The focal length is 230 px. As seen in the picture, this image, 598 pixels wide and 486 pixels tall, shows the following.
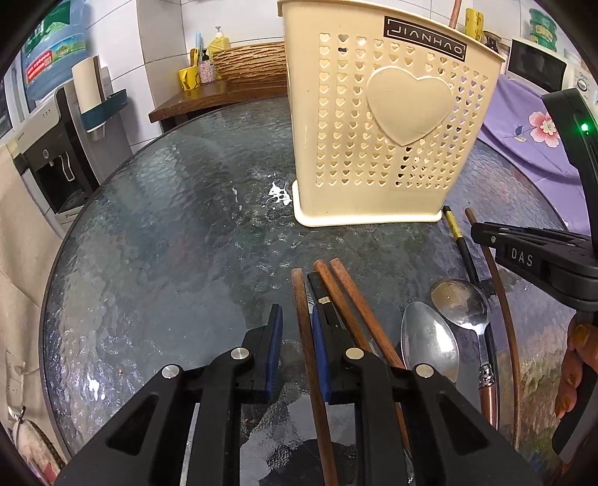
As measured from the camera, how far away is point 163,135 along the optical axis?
1.110ft

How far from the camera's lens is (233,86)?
58.5cm

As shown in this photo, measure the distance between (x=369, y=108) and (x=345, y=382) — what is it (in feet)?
0.419

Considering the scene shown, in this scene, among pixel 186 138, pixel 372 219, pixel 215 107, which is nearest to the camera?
pixel 372 219

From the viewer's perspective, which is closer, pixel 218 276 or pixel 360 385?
pixel 360 385

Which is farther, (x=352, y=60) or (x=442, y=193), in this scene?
(x=442, y=193)

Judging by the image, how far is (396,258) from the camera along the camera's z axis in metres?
0.155

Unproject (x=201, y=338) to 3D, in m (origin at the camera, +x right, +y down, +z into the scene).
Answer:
(-0.058, 0.052, 0.122)

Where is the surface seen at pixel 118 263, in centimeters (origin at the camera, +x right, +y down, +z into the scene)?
(-16.0, 1.0, 15.7)

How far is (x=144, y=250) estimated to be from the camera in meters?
0.166

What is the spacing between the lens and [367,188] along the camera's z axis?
15.1cm

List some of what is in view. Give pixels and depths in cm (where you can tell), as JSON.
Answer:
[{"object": "black chopstick", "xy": [317, 289], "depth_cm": 13.6}, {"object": "round glass table", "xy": [156, 231]}, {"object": "cream utensil basket", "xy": [384, 123], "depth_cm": 10.8}]

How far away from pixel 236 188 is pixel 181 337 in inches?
5.72

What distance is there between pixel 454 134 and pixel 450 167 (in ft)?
0.096

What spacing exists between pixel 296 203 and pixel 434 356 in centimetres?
14.8

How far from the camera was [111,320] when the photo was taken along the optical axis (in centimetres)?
12.4

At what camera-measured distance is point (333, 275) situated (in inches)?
5.76

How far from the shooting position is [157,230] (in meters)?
0.180
